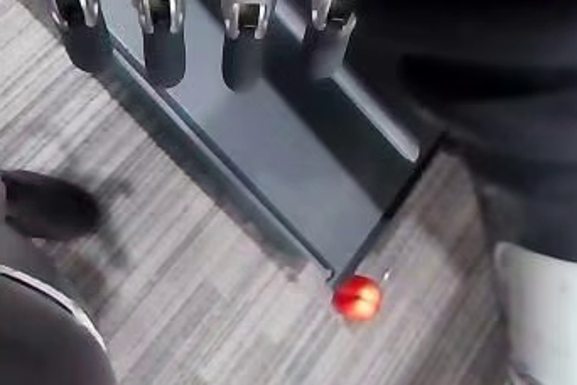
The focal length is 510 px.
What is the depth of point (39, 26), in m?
0.547
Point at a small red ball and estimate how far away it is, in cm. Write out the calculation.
Pixel: (360, 296)
Edge pixels: (334, 290), (379, 305)
Size in the image = sqrt((379 - 334)^2 + (305 - 290)^2) = 47 px
True size ≈ 5.9 cm
Distance from the camera = focal length * true size / size in the image = 510 * 5.9 / 47 = 64.0 cm
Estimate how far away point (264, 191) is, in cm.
51.0
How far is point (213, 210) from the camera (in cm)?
63.8
